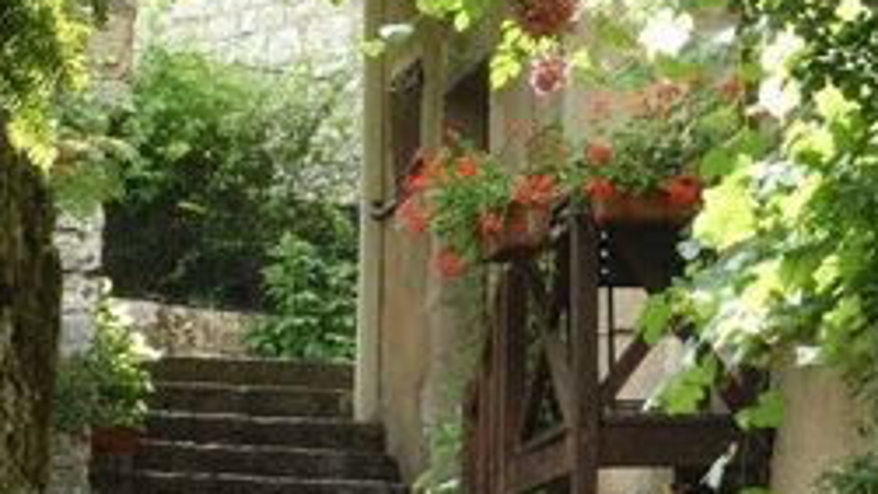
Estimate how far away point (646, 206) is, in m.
8.367
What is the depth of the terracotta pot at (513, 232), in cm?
908.6
